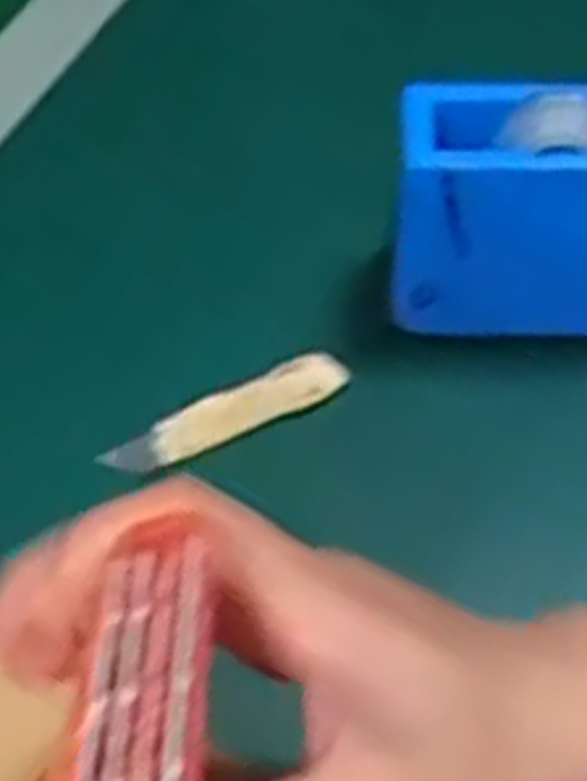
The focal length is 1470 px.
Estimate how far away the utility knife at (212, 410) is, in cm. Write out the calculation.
Edges: (105, 467), (344, 364)
True span parallel to the image plane ~ 9.2 cm
Apparent span = sqrt((344 - 105)**2 + (467 - 364)**2) = 260 px
Depth = focal length * true span / apparent span = 1470 * 9.2 / 260 = 52.0 cm
